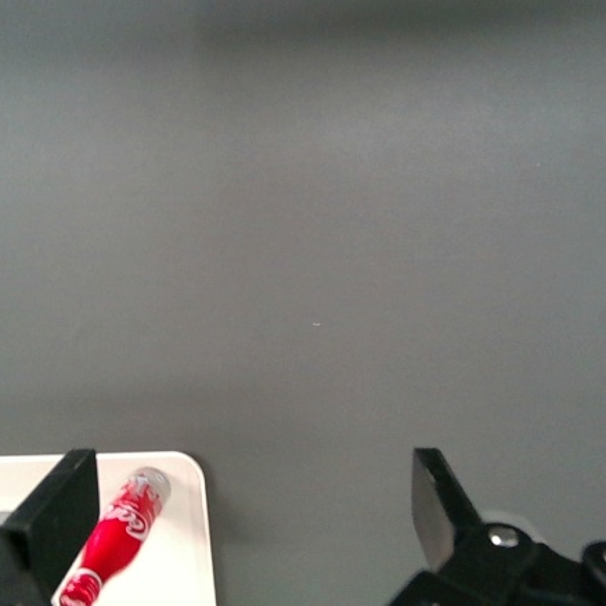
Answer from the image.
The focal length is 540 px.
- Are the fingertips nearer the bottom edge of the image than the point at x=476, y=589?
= no
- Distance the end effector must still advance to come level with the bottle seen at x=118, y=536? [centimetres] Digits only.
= 27.4
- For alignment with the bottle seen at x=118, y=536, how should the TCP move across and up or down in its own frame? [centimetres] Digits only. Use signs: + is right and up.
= -13.3, -20.8
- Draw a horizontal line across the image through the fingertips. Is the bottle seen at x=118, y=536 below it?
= yes
